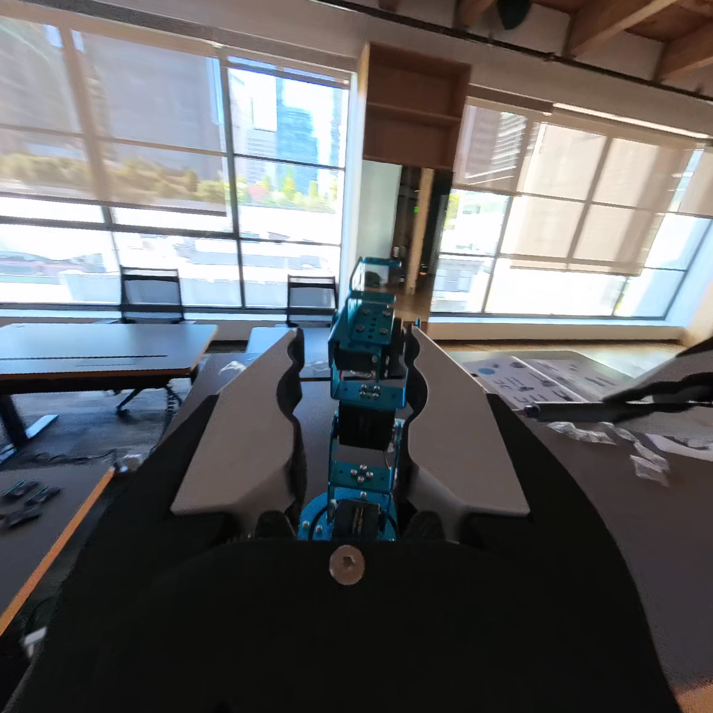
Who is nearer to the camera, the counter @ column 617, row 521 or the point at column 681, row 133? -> That's the counter @ column 617, row 521.
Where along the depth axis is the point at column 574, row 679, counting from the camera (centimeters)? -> Maybe 3.9 centimeters.
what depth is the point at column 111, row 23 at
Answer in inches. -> I'd estimate 95.8 inches.
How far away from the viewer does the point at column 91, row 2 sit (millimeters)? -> About 2266 millimeters from the camera.
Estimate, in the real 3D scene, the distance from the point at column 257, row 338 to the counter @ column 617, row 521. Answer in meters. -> It's about 1.967 meters.
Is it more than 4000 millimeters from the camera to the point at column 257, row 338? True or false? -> false
